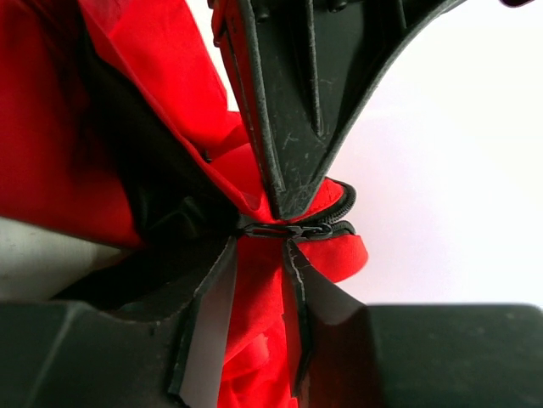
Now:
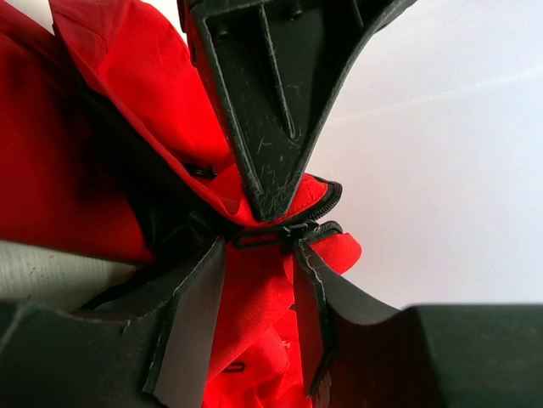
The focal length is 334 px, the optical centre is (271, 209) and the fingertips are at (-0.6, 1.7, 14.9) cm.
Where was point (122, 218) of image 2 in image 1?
[114, 199]
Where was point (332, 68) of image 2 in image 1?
[367, 67]
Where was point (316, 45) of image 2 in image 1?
[353, 41]
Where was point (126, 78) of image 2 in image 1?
[132, 49]
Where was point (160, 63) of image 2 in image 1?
[168, 37]
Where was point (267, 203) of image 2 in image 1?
[288, 201]
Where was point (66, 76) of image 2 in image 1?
[66, 38]
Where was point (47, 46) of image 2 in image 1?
[46, 2]
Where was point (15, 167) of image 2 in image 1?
[4, 132]
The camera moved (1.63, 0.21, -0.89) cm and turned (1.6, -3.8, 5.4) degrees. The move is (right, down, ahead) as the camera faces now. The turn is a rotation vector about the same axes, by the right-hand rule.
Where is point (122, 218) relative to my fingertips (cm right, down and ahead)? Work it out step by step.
In image 1: (114, 199)
Lens distortion: small
Without the rotation = (114, 199) rotated by (-1.6, 3.8, -5.4) degrees = (140, 222)
Parallax in x = 140 - 122 = 18 px
Pixels from centre = 140 - 271 = -131 px
Depth = (focal length × move right - pixels from centre × move ahead) / parallax = (334 × 1.63 - (-131) × (-0.89)) / 18 = (544.42 - 116.59) / 18 = 427.83 / 18 = 23.8 cm
Right of the camera = (x - centre x) × depth / focal length = (122 - 271) × 23.8 / 334 = -10.6 cm
Down from the camera = (y - centre y) × depth / focal length = (218 - 209) × 23.8 / 334 = 0.6 cm
Offset = (right, down, depth) - fingertips = (-10.6, 0.6, 23.8) - (-0.6, 1.7, 14.9) = (-10.0, -1.1, 8.9) cm
Between the fingers? no
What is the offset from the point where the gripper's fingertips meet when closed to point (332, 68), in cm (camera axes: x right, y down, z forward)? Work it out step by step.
In image 1: (367, 67)
Lens distortion: small
Without the rotation = (367, 67) rotated by (-1.6, 3.8, -5.4) degrees = (377, 66)
Parallax in x = 377 - 332 = 45 px
Pixels from centre = 377 - 271 = 106 px
Depth = (focal length × move right - pixels from centre × move ahead) / parallax = (334 × 1.63 - 106 × (-0.89)) / 45 = (544.42 - (-94.34)) / 45 = 638.76 / 45 = 14.2 cm
Right of the camera = (x - centre x) × depth / focal length = (332 - 271) × 14.2 / 334 = 2.6 cm
Down from the camera = (y - centre y) × depth / focal length = (68 - 209) × 14.2 / 334 = -6.0 cm
Offset = (right, down, depth) - fingertips = (2.6, -6.0, 14.2) - (-0.6, 1.7, 14.9) = (3.2, -7.7, -0.7) cm
Between the fingers? no
